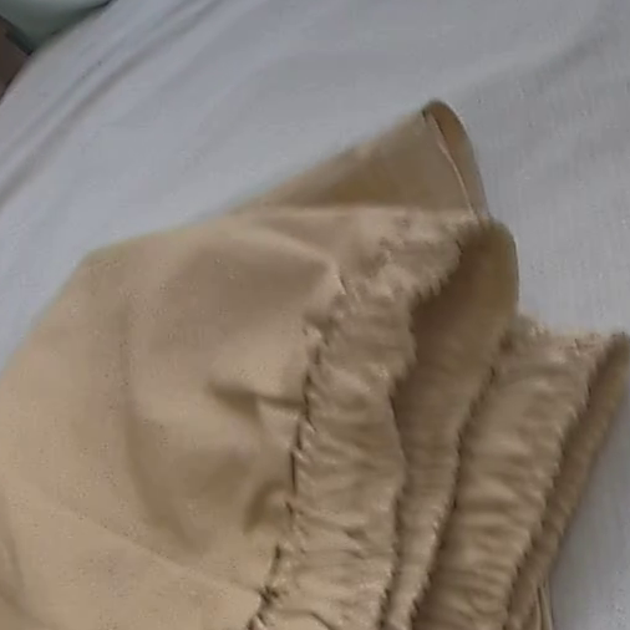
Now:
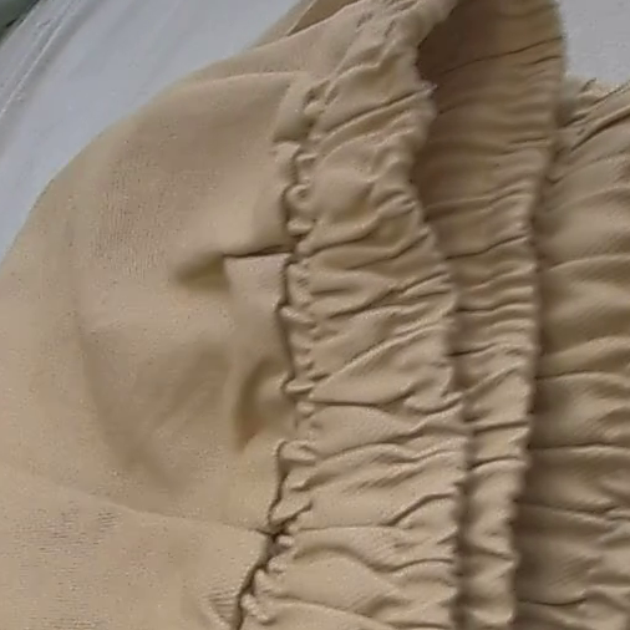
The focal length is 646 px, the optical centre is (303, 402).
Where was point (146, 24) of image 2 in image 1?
[195, 100]
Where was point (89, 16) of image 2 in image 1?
[138, 63]
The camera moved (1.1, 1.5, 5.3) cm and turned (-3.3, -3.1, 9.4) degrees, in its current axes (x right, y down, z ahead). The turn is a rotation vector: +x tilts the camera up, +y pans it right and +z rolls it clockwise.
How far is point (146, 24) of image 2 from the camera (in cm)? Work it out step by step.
Match in image 1: (195, 100)
Lens distortion: too large to triangulate
Depth by eye ≈ 37.4 cm
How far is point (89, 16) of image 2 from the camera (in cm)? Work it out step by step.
Match in image 1: (138, 63)
Lens distortion: too large to triangulate
Depth by eye ≈ 54.5 cm
